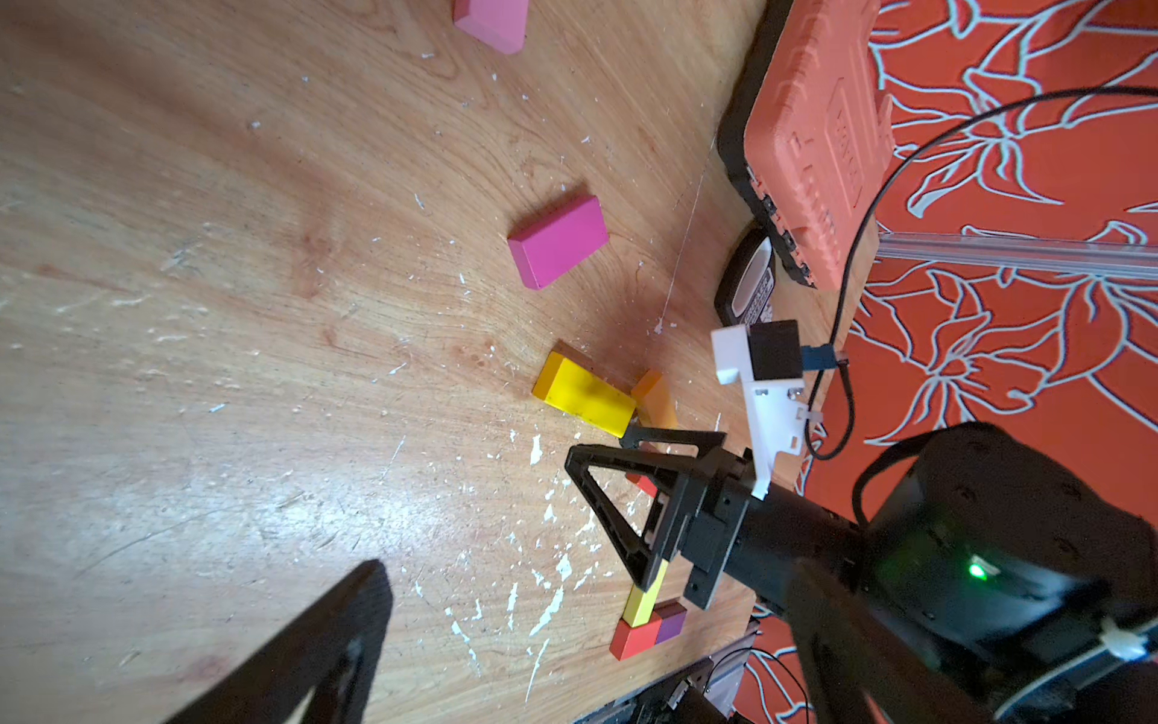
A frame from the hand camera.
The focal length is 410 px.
Please tell me whether the purple block near x=673, y=614 or the yellow block near x=569, y=388 is farther from the camera.
=> The purple block
Tell which is farther away: the magenta block near x=556, y=242 or the red block near x=633, y=642.
=> The red block
